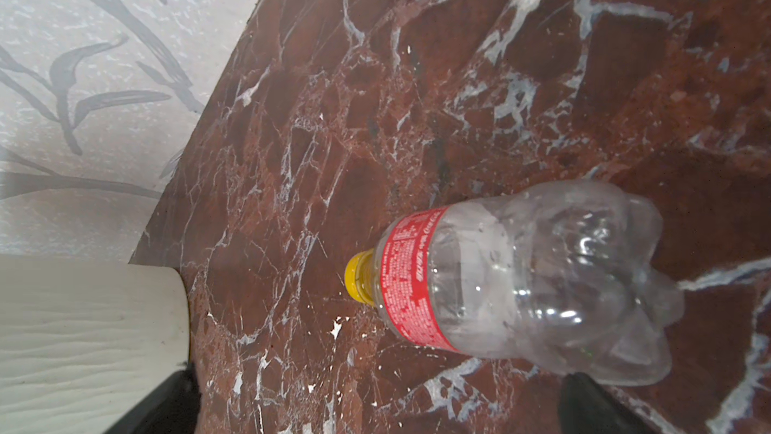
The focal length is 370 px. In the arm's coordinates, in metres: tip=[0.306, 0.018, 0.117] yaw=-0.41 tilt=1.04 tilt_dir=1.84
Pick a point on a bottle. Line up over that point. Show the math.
Bottle: at (522, 274)
Where the gripper would land: (489, 357)
Gap right in the image ≈ 0.022 m
Gap up in the image ≈ 0.027 m
Image right, in the arm's axes = (cos(yaw), sin(yaw)) = (cos(-0.41), sin(-0.41)) = (0.917, -0.399)
Image up, in the arm's axes = (-sin(yaw), cos(yaw)) = (0.399, 0.917)
Move = gap right * image right + gap up * image up = 0.022 * (0.917, -0.399) + 0.027 * (0.399, 0.917) = (0.031, 0.016) m
Target = tip + move = (0.306, 0.018) + (0.031, 0.016) = (0.337, 0.034) m
Distance to move = sqrt(0.031^2 + 0.016^2) = 0.035 m
Lined up before the move (within 0.02 m)? 0.035 >= 0.02, so no
